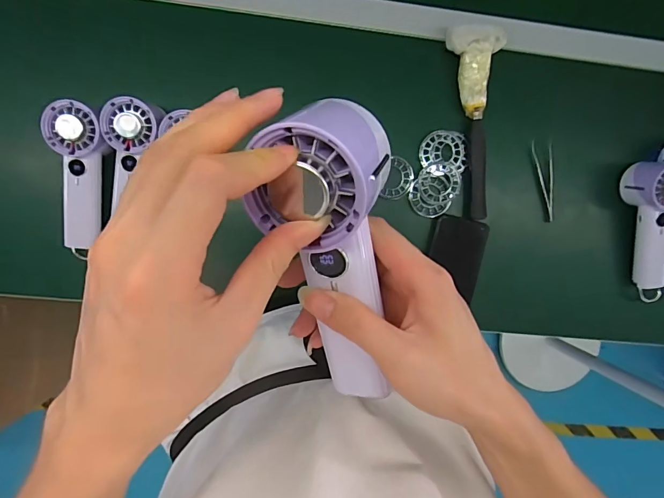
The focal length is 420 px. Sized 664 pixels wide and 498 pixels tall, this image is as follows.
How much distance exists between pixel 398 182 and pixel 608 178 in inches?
12.51

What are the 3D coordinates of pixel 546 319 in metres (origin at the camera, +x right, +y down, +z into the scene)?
(0.296, 0.097, 0.577)

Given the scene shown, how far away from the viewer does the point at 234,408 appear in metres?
0.343

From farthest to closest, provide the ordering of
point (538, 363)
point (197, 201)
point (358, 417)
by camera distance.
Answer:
1. point (538, 363)
2. point (358, 417)
3. point (197, 201)

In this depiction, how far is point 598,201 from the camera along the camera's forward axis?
2.023 ft

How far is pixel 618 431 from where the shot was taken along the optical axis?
155.2cm

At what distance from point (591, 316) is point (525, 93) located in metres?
0.324

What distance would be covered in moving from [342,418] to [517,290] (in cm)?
40.6

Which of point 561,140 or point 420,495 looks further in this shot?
point 561,140

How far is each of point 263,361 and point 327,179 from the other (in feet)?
0.813

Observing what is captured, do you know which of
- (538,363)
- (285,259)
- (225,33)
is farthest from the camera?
(538,363)

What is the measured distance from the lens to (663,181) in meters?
0.550

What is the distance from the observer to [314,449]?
0.839 ft

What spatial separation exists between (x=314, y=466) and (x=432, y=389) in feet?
0.278

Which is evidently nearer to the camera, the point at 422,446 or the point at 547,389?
the point at 422,446

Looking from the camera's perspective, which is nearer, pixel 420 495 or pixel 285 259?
pixel 285 259

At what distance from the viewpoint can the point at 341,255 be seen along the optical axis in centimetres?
21.9

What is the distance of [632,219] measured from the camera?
24.13 inches

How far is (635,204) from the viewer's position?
597mm

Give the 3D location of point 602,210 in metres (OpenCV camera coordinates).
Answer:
(0.397, -0.057, 0.614)

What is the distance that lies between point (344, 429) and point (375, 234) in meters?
0.133

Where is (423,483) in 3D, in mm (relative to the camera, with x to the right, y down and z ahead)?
(55, 140, 250)

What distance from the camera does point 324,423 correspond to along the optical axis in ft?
0.916
